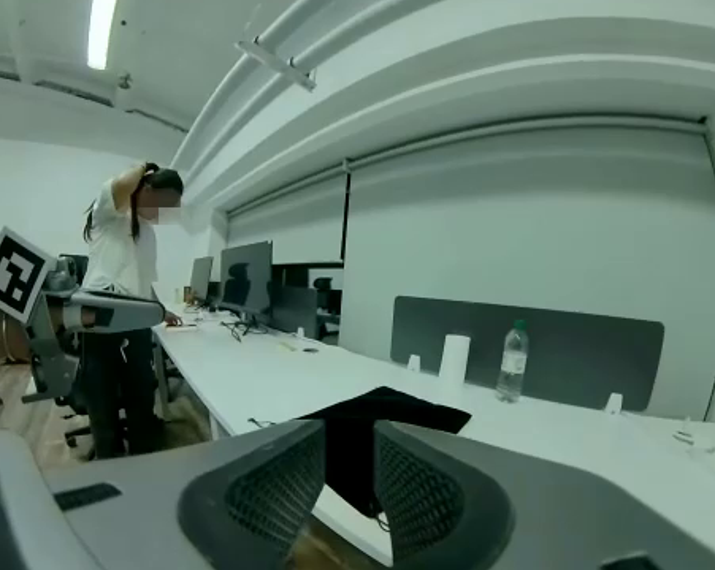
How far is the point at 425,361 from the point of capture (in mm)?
744

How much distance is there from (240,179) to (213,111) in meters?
0.839

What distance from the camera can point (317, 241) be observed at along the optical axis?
4.999ft

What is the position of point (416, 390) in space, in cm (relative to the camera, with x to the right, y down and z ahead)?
(16.3, 28.8, 61.4)

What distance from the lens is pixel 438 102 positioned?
0.832m

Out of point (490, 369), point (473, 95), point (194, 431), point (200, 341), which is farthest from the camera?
point (194, 431)

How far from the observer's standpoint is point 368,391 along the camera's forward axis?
1.879 feet

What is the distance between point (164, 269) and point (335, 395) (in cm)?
288.1

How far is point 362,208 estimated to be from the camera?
1306 millimetres

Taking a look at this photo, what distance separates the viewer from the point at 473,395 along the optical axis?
0.584 meters

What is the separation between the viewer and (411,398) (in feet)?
1.732

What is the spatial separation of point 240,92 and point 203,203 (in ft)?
4.253

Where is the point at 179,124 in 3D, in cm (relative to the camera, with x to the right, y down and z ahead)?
(-239.5, -225.4, 253.6)

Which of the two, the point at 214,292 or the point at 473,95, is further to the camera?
the point at 214,292

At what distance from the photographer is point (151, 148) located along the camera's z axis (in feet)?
7.616

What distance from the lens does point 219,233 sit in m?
2.395

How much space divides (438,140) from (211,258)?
5.877 ft

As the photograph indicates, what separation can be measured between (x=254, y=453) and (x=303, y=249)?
5.265 feet

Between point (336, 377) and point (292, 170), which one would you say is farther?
point (292, 170)

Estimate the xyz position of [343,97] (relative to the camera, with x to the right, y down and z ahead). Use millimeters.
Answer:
(-70, -966, 1077)

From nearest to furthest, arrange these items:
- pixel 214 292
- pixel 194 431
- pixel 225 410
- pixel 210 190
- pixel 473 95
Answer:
pixel 225 410 → pixel 473 95 → pixel 194 431 → pixel 214 292 → pixel 210 190

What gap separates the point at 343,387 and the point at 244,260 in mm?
924
